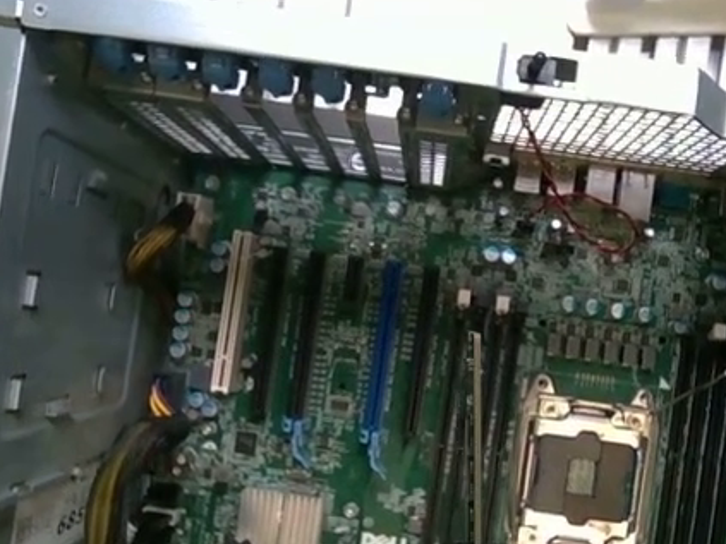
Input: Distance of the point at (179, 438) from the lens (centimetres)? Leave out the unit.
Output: 31.7
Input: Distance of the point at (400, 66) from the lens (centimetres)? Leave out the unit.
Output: 22.4
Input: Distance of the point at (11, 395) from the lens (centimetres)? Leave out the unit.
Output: 25.5
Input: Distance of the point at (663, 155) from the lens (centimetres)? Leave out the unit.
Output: 31.1
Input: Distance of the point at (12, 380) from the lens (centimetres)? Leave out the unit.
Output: 25.4
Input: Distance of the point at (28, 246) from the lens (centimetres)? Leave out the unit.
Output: 25.5
